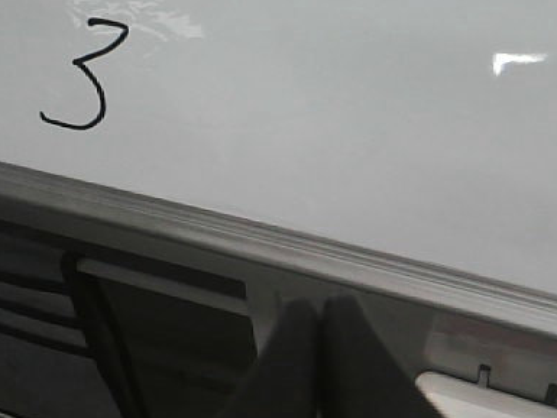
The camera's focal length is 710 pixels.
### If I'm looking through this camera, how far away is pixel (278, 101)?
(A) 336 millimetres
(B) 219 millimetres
A

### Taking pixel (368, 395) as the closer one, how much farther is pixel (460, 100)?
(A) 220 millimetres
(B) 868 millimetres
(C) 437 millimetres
A

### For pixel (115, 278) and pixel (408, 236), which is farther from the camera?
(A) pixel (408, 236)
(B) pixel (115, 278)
B

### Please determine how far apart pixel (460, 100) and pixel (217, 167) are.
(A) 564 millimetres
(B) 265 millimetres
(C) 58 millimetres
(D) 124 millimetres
D

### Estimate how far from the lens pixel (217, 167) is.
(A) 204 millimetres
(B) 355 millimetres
B

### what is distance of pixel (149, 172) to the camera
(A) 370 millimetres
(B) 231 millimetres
A

